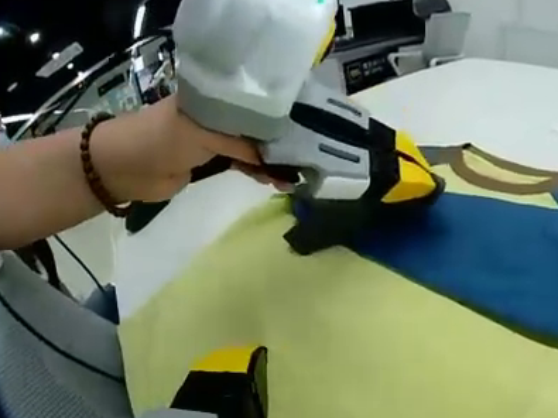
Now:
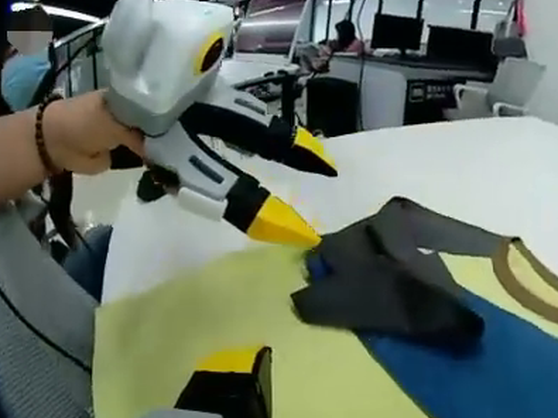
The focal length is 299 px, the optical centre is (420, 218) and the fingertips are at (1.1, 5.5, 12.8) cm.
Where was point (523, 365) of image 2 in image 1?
[500, 229]
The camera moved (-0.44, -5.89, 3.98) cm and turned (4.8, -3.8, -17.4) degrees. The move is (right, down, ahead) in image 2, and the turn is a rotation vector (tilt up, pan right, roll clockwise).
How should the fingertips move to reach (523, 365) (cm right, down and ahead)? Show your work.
Same point in image 1: (500, 229)
Lens distortion: too large to triangulate
Depth by eye ≈ 19.3 cm
Right of the camera ≈ 7.6 cm
Down from the camera ≈ 10.8 cm
Offset = (right, down, depth) − fingertips = (7.6, 10.8, 19.3) − (1.1, 5.5, 12.8) = (6.5, 5.3, 6.5) cm
If I closed now, would that point be between the fingertips? no
